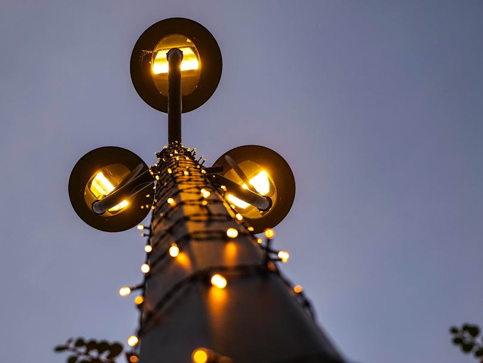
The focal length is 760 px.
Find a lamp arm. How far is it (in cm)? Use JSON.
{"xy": [124, 189], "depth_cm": 387.9}
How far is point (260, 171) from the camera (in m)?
4.289
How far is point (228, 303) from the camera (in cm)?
231.5
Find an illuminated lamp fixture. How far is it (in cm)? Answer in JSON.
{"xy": [190, 65], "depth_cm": 480.8}
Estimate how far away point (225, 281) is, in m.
2.385
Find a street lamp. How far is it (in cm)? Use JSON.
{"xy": [110, 189], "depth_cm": 419.5}
